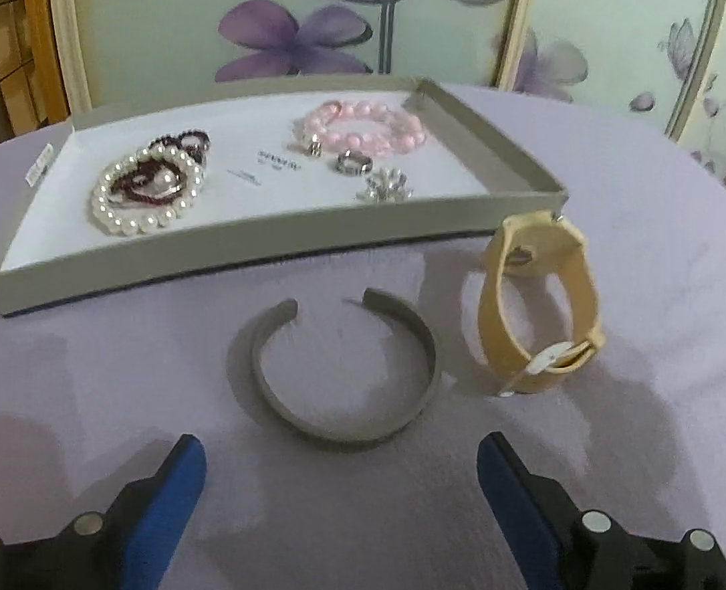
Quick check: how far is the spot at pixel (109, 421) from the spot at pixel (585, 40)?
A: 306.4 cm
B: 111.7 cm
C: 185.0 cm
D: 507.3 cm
B
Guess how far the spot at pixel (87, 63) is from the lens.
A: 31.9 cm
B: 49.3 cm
B
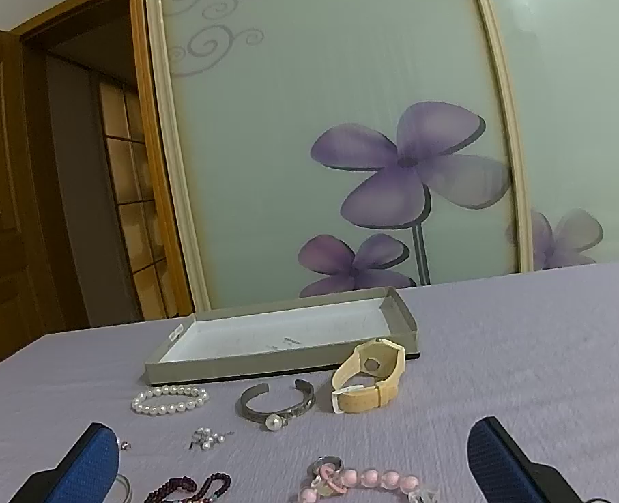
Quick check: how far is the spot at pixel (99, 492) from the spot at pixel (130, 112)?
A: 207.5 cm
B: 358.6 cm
B
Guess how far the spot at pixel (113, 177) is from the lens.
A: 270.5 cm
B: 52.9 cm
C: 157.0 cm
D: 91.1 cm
A
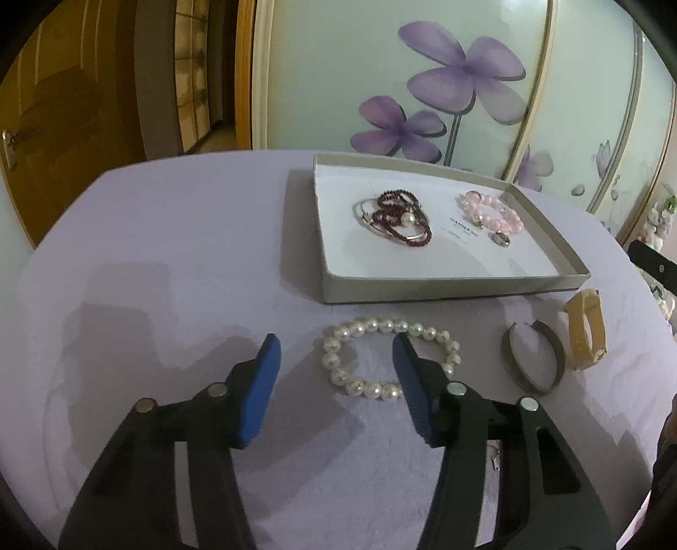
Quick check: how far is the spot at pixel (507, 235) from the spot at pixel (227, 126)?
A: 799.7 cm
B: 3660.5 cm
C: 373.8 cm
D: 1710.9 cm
C
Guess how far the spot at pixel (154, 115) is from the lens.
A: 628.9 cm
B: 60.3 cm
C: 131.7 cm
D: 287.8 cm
C
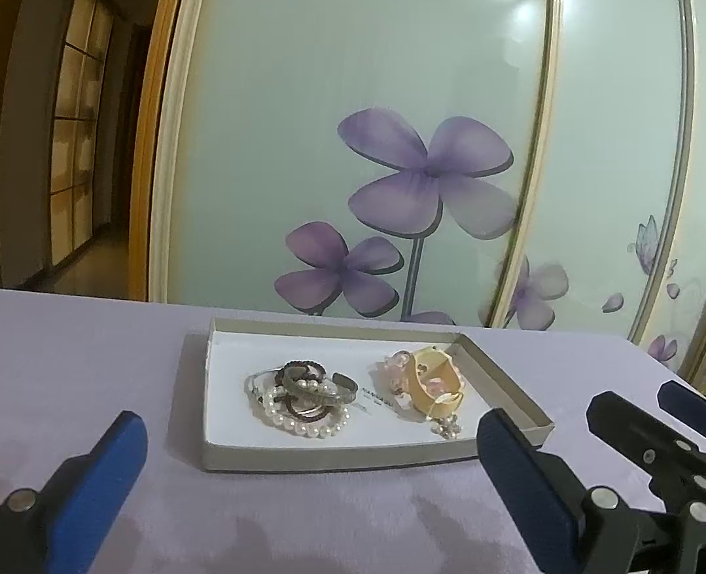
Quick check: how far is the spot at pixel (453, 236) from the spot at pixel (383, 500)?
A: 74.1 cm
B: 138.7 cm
A
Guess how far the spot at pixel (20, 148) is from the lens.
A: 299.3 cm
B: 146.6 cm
B
